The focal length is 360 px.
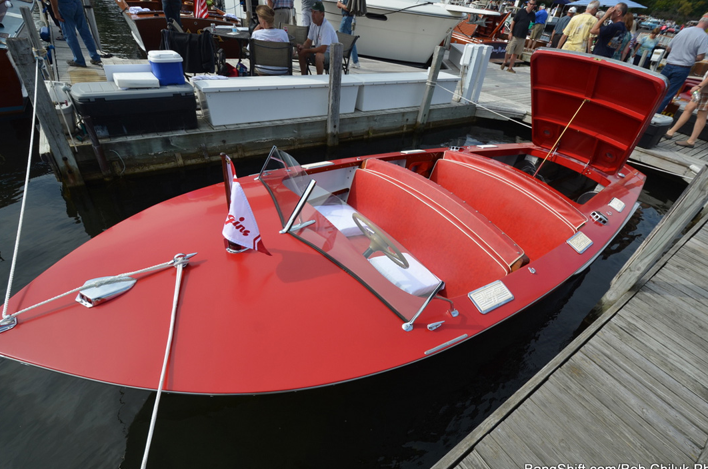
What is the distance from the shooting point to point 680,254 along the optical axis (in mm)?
3723

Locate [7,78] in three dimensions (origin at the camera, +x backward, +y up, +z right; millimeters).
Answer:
(-6053, 2606, -5769)

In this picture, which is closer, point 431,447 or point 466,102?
point 431,447

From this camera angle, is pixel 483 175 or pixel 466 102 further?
pixel 466 102

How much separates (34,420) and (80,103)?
11.4 feet

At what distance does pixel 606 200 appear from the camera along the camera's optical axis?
12.9 feet

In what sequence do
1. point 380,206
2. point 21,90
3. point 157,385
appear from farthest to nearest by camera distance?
point 21,90 > point 380,206 > point 157,385

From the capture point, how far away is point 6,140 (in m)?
5.82

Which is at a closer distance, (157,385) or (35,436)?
(157,385)

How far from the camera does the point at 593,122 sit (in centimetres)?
448

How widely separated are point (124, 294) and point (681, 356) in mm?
3841

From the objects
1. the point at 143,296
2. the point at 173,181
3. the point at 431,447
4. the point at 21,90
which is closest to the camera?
the point at 143,296

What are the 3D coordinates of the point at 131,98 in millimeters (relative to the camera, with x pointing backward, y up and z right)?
(-4521, 1702, -2782)

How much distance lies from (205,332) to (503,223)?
2.88 metres

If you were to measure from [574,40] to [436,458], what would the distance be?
8932 mm

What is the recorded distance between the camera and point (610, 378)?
2422mm

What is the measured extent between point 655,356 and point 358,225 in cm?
238

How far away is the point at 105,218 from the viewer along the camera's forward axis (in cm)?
445

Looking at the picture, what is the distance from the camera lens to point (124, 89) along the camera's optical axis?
450 centimetres

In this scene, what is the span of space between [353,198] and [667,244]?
8.86ft

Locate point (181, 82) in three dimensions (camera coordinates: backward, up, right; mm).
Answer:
(-4895, 2053, -2330)

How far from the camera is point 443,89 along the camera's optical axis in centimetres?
750

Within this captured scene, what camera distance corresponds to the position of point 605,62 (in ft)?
12.8
